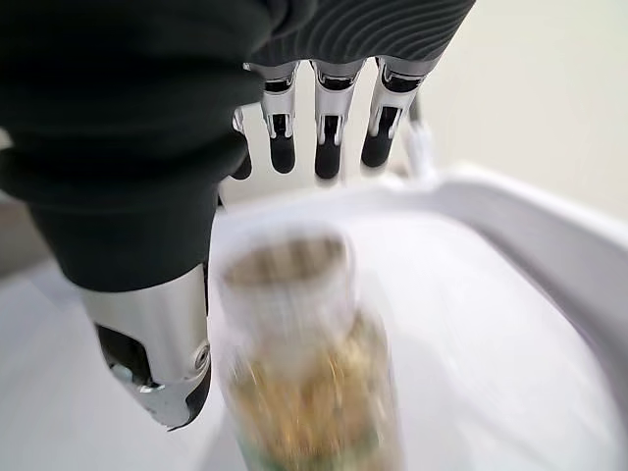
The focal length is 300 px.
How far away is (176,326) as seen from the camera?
0.219 feet

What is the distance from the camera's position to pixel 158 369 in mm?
70

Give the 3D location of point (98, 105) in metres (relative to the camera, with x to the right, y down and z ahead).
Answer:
(-0.027, -0.017, 0.039)

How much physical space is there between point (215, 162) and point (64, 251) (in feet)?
0.10

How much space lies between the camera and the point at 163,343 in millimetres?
67

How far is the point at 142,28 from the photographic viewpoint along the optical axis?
0.126 ft

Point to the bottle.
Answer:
[312, 373]

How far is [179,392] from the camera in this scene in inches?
3.00

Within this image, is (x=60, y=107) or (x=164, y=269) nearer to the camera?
(x=60, y=107)

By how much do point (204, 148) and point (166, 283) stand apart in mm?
28

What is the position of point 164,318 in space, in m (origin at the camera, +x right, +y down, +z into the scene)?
(-0.030, 0.017, 0.064)

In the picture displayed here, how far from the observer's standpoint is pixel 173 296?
0.06m

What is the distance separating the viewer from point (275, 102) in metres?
0.13

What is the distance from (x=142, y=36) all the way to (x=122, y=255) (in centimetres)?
3.5

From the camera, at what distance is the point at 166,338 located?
0.219 feet

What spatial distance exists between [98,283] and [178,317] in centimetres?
1.7
